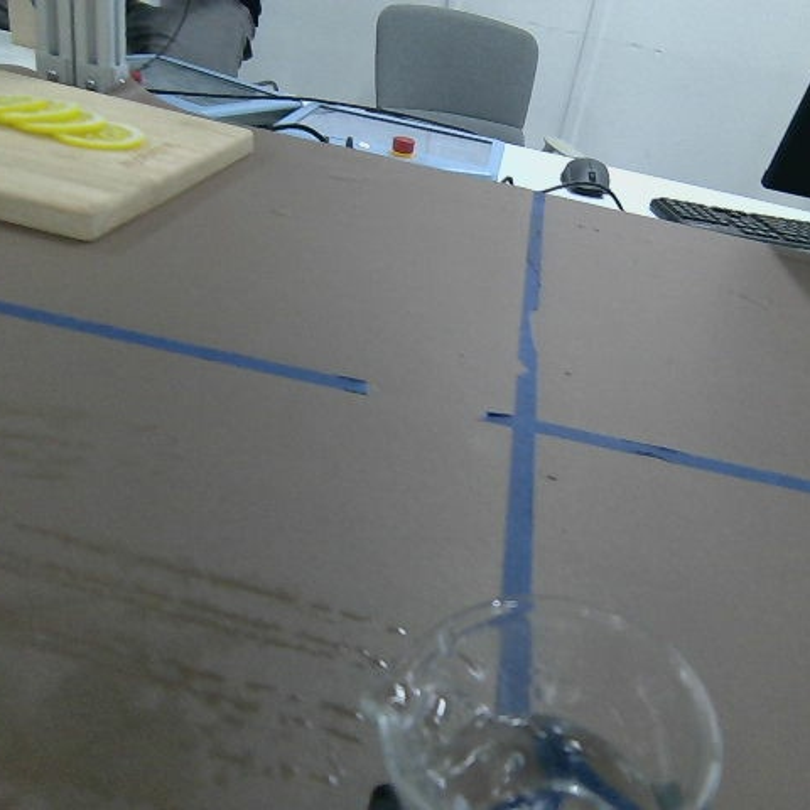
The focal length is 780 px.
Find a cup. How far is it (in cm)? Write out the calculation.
Location: (534, 701)
Edge pixels: (363, 703), (709, 703)
Size in pixels = 709 - 363 = 346 px
Actual size ≈ 10.0 cm
Depth = focal length * actual size / size in pixels = 780 * 10.0 / 346 = 22.5 cm
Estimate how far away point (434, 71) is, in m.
2.026
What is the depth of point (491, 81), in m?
2.066
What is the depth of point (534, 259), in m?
0.540
